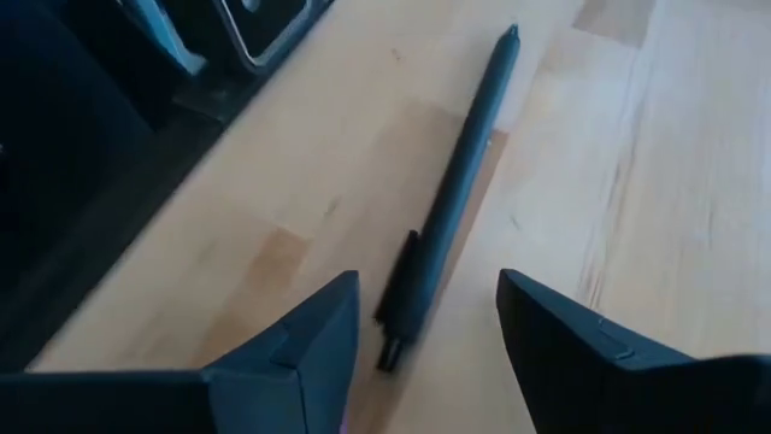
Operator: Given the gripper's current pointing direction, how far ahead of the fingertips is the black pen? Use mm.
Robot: 32 millimetres forward.
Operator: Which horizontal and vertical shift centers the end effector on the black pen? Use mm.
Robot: Move the gripper 11 millimetres right and 21 millimetres up.
